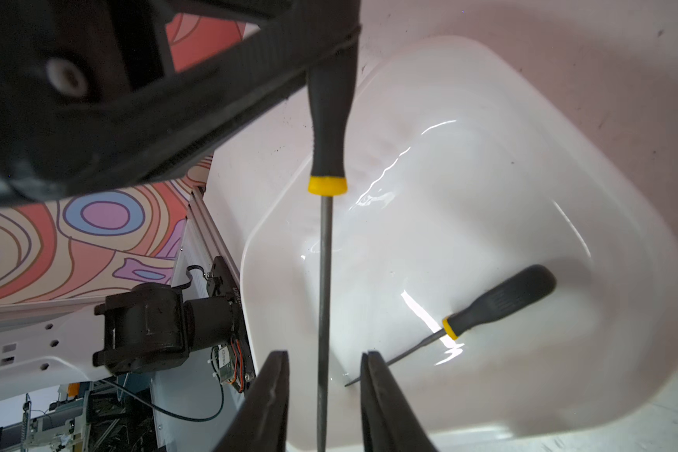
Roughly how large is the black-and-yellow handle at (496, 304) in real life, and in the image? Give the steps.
Actual size ~ 6.6 cm
Edges: (447, 334), (551, 272)
Apparent size = sqrt((551 - 447)**2 + (334 - 272)**2) = 121 px
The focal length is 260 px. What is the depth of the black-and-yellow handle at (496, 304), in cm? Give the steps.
Distance from the camera = focal length * actual size / apparent size = 260 * 6.6 / 121 = 14.2 cm
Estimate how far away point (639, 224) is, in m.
0.116
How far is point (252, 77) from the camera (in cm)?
6.5
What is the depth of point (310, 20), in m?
0.065
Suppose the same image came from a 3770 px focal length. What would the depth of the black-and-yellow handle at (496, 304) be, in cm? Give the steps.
Distance from the camera = focal length * actual size / apparent size = 3770 * 6.6 / 121 = 205.6 cm
